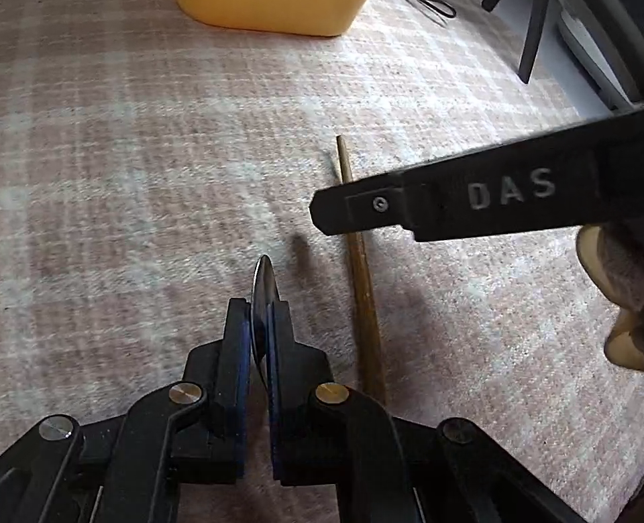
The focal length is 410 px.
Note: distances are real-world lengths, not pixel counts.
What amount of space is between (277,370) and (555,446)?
0.585ft

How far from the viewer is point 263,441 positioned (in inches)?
5.05

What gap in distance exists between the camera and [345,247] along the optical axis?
17.4 centimetres

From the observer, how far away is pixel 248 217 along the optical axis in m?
0.161

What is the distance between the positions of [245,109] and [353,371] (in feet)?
0.416

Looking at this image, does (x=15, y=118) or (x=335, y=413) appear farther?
(x=15, y=118)

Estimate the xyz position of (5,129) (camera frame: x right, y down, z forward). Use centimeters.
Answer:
(-13.1, -5.2, 12.9)

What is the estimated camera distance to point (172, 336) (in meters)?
0.131

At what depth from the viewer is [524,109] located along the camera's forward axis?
0.308 metres

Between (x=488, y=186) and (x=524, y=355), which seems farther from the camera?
(x=524, y=355)

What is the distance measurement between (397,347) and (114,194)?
0.417 feet

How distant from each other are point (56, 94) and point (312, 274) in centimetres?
13.9

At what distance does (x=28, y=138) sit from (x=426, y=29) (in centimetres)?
30.6

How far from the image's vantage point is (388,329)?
16.7 centimetres

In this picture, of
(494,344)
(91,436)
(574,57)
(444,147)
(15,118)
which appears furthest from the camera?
(574,57)

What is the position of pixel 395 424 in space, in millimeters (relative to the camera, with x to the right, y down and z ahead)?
(16, 34, 81)

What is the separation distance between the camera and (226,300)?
0.144 m

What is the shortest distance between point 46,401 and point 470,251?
19.6 centimetres

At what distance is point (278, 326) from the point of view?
10.9cm

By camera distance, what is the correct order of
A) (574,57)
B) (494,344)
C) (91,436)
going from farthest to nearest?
(574,57), (494,344), (91,436)

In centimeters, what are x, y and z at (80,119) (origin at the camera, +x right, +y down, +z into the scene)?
(-10.1, -5.9, 14.6)

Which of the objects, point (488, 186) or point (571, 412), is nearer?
point (488, 186)

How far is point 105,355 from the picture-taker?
0.119m
